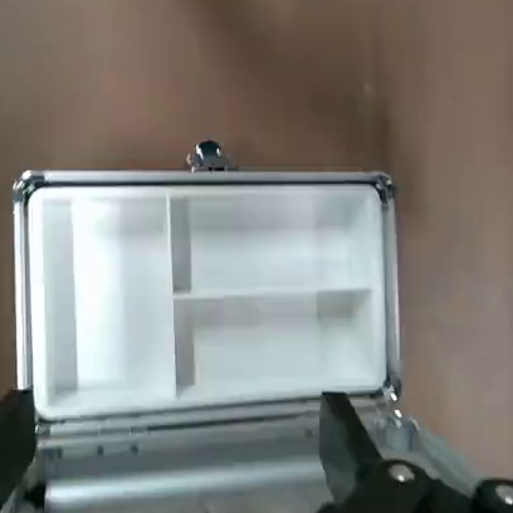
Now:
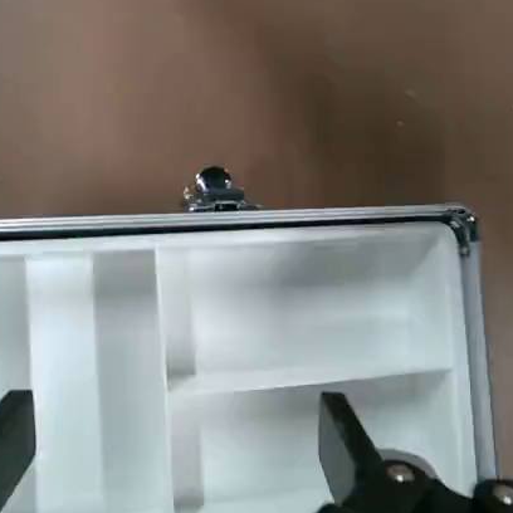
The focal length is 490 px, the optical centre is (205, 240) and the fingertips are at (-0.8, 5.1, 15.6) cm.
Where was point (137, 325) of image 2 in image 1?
[151, 253]
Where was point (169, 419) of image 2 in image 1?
[174, 320]
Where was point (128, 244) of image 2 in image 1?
[148, 192]
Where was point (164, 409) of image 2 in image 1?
[171, 312]
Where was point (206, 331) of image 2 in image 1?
[201, 259]
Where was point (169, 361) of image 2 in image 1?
[174, 278]
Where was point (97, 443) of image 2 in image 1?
[123, 338]
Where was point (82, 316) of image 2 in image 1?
[113, 245]
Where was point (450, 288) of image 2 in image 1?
[374, 231]
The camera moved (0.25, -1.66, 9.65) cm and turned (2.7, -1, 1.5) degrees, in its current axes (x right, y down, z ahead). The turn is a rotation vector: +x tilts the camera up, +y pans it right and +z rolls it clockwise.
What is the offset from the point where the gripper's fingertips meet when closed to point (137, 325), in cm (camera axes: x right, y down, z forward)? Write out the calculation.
In image 1: (151, 253)
Lens distortion: small
With the camera's turn undone = (151, 253) rotated by (-2.7, 1, -1.5) degrees = (160, 277)
Shift in y = 277 - 325 = -48 px
Pixels from centre = 277 - 240 = 37 px
Depth = (focal length * move down - pixels from centre * move ahead) / shift = (490 * (-1.66) - 37 * 9.65) / (-48) = (-813.4 - 357.05) / (-48) = -1170.45 / (-48) = 24.4 cm
Right of the camera = (x - centre x) * depth / focal length = (137 - 205) * 24.4 / 490 = -3.4 cm
Down from the camera = (y - centre y) * depth / focal length = (325 - 240) * 24.4 / 490 = 4.2 cm
Offset = (right, down, depth) - fingertips = (-3.4, 4.2, 24.4) - (-0.8, 5.1, 15.6) = (-2.6, -0.9, 8.8) cm
Between the fingers? no
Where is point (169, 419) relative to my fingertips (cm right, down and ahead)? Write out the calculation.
In image 1: (174, 320)
Lens distortion: small
With the camera's turn undone = (174, 320) rotated by (-2.7, 1, -1.5) degrees = (185, 345)
Shift in y = 345 - 419 = -74 px
Pixels from centre = 345 - 240 = 105 px
Depth = (focal length * move down - pixels from centre * move ahead) / shift = (490 * (-1.66) - 105 * 9.65) / (-74) = (-813.4 - 1013.25) / (-74) = -1826.65 / (-74) = 24.7 cm
Right of the camera = (x - centre x) * depth / focal length = (169 - 205) * 24.7 / 490 = -1.8 cm
Down from the camera = (y - centre y) * depth / focal length = (419 - 240) * 24.7 / 490 = 9.0 cm
Offset = (right, down, depth) - fingertips = (-1.8, 9.0, 24.7) - (-0.8, 5.1, 15.6) = (-1.0, 3.9, 9.1) cm
Between the fingers? no
